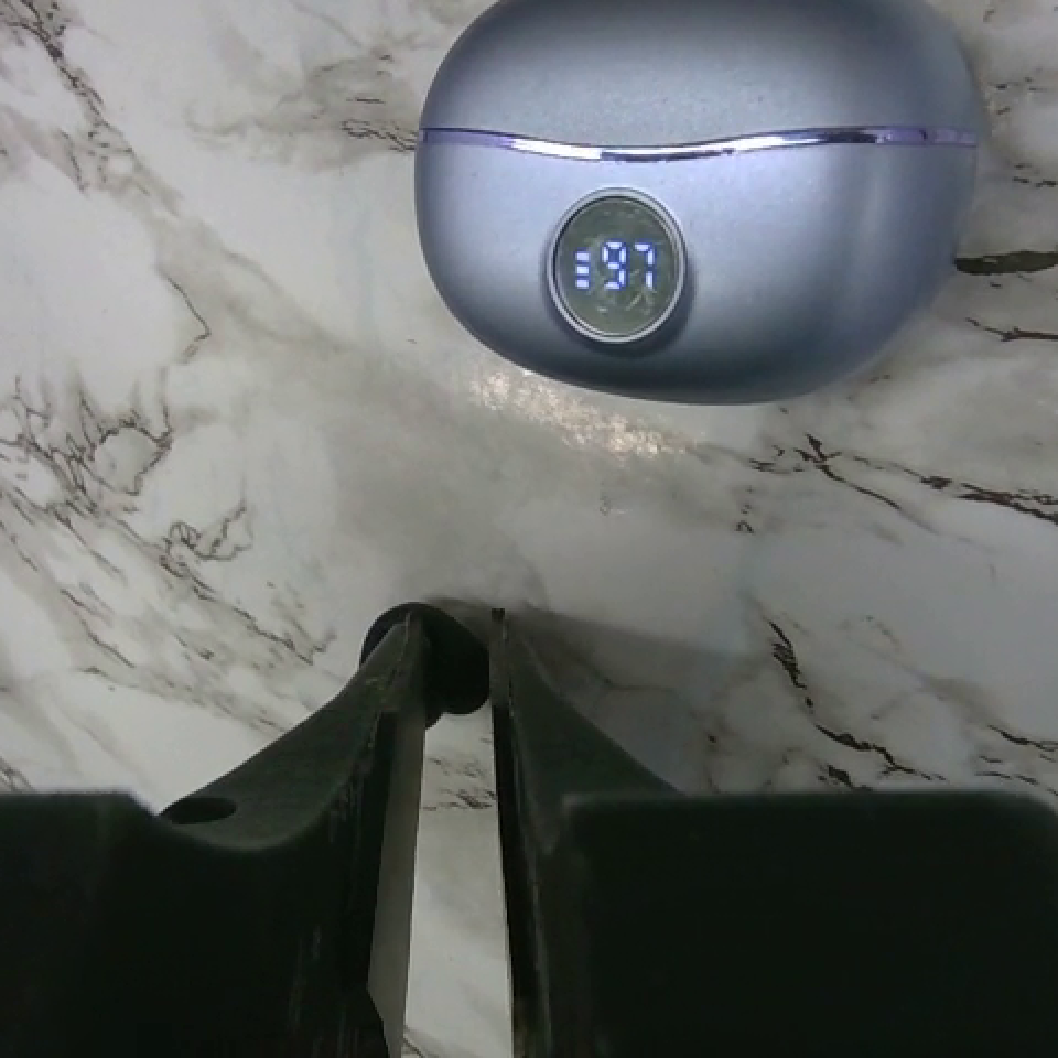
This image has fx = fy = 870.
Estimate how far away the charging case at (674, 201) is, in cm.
9.5
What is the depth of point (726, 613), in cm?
13.0
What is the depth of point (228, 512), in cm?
18.1
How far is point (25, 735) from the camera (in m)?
0.26
